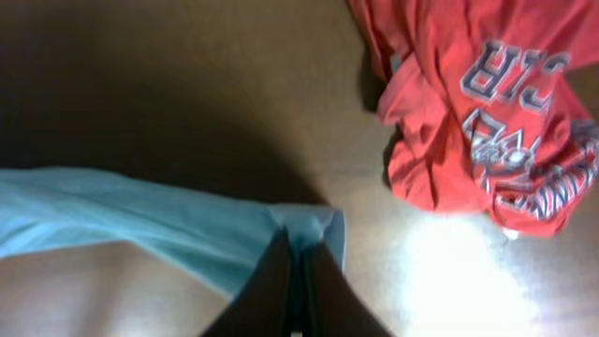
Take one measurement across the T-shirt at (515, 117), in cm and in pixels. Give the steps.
True span ≈ 22.4 cm
Endpoints: (380, 117), (591, 117)
Span in the image = 591 - 380 = 211 px
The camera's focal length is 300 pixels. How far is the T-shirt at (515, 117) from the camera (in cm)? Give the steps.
Depth = focal length · true span / span in the image = 300 · 22.4 / 211 = 31.8 cm
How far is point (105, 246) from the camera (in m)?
0.410
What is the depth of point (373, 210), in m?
0.383
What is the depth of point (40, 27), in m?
0.366
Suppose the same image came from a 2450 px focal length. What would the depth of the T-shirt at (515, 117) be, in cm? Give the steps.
Depth = focal length · true span / span in the image = 2450 · 22.4 / 211 = 260.1 cm
